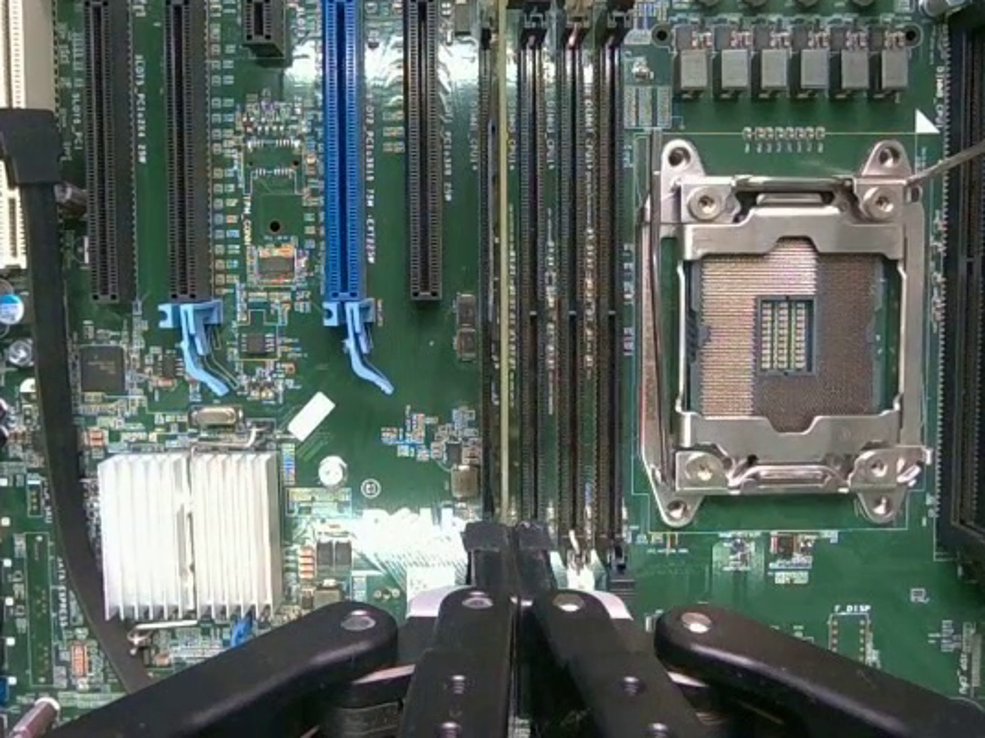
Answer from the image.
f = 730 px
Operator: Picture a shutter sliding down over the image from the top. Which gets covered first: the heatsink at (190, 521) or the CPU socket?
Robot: The CPU socket.
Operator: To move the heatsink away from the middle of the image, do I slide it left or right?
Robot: Left.
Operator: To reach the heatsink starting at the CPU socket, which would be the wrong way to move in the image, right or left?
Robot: Right.
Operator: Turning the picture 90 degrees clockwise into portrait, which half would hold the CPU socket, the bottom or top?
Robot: Bottom.
